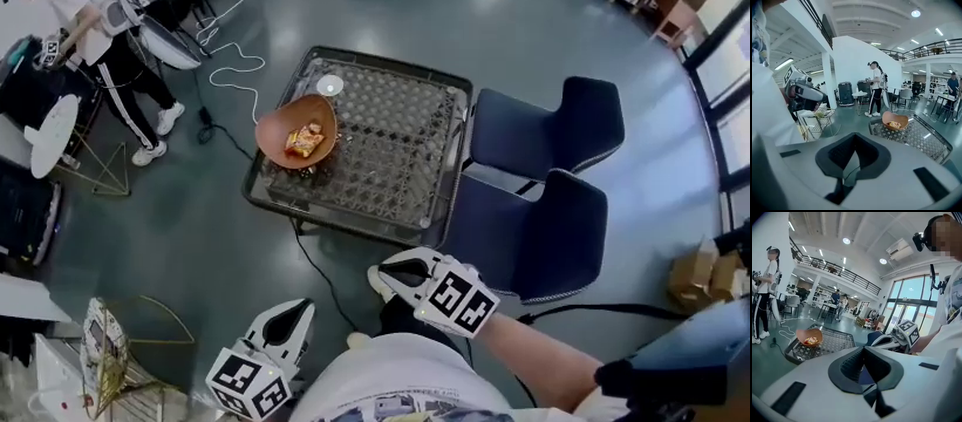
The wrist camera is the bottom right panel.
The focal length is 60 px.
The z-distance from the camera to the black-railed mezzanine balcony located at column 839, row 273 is 4.3 m.
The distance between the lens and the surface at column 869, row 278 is 4.9 m.
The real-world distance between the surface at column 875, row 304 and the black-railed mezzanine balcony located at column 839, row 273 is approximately 4.1 m.
